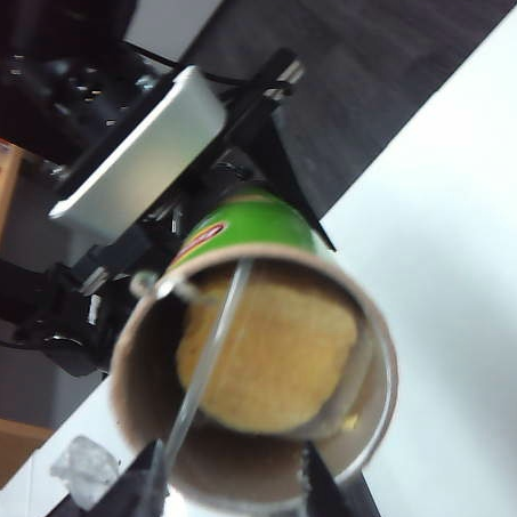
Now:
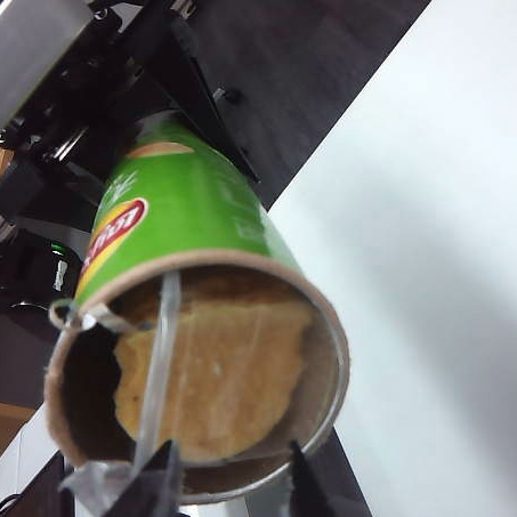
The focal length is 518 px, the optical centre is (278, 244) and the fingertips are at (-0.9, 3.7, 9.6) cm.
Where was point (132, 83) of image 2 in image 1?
[224, 156]
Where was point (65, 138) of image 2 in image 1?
[164, 202]
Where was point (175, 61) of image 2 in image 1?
[268, 141]
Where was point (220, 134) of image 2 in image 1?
[296, 194]
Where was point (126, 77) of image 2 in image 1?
[222, 152]
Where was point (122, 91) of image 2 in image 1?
[217, 163]
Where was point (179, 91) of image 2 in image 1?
[266, 165]
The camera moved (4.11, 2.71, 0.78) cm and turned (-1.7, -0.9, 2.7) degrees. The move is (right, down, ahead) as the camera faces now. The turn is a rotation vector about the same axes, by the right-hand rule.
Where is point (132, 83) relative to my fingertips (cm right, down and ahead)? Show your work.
In image 1: (224, 156)
Lens distortion: small
With the camera's turn undone = (224, 156) rotated by (1.7, 0.9, -2.7) degrees = (227, 143)
Shift in x = 227 − 132 = 95 px
Pixels from centre = 227 − 278 = -51 px
Depth = (focal length × move right − pixels from centre × move ahead) / shift = (518 × 4.11 − (-51) × 0.78) / 95 = (2128.98 − (-39.78)) / 95 = 2168.76 / 95 = 22.8 cm
Right of the camera = (x − centre x) × depth / focal length = (132 − 278) × 22.8 / 518 = -6.4 cm
Down from the camera = (y − centre y) × depth / focal length = (83 − 244) × 22.8 / 518 = -7.1 cm
From the fingertips = (right, down, depth) − fingertips = (-6.4, -7.1, 22.8) − (-0.9, 3.7, 9.6) = (-5.5, -10.8, 13.2) cm
Is that point where the fingertips would close? no
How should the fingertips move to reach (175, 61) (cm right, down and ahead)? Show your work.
In image 1: (268, 141)
Lens distortion: small
With the camera's turn undone = (268, 141) rotated by (1.7, 0.9, -2.7) degrees = (271, 125)
Shift in x = 271 − 175 = 96 px
Pixels from centre = 271 − 278 = -7 px
Depth = (focal length × move right − pixels from centre × move ahead) / shift = (518 × 4.11 − (-7) × 0.78) / 96 = (2128.98 − (-5.46)) / 96 = 2134.44 / 96 = 22.2 cm
Right of the camera = (x − centre x) × depth / focal length = (175 − 278) × 22.2 / 518 = -4.4 cm
Down from the camera = (y − centre y) × depth / focal length = (61 − 244) × 22.2 / 518 = -7.8 cm
From the fingertips = (right, down, depth) − fingertips = (-4.4, -7.8, 22.2) − (-0.9, 3.7, 9.6) = (-3.5, -11.5, 12.6) cm
Is that point where the fingertips would close? no
